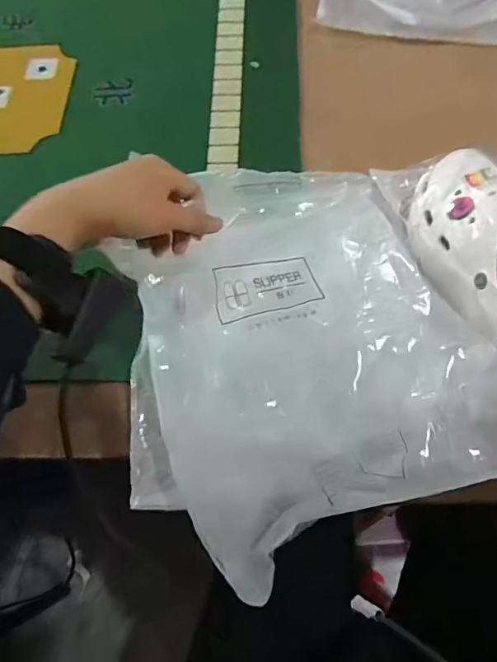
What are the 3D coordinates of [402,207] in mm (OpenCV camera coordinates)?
(176, -139, 544)

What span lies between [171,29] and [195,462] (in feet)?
2.205

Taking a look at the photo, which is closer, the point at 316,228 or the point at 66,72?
the point at 316,228

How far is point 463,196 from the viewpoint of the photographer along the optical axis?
480 mm

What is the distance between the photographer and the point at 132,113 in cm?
69.7

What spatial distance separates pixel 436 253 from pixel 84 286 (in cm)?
34.9

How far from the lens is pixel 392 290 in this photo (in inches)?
17.95

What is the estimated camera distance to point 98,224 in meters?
0.352

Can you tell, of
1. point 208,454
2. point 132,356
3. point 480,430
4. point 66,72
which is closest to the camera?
point 480,430

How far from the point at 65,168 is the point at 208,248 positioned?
0.283 metres

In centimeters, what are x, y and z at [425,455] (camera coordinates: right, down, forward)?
(14.0, 9.8, 35.9)

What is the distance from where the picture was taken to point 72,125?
69.4 centimetres

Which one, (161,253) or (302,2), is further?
(302,2)

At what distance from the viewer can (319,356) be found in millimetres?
455

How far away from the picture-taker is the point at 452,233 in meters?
0.482

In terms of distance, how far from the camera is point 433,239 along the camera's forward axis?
50.4 cm

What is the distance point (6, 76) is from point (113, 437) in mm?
558

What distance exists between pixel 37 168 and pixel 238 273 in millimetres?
354

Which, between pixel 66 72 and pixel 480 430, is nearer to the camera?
pixel 480 430

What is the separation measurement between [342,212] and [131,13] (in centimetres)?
50.6

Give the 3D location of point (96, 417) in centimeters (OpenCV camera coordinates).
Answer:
(-14.5, 8.5, 47.9)

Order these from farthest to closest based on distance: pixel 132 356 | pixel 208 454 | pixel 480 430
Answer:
pixel 132 356
pixel 208 454
pixel 480 430

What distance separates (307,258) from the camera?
509 mm
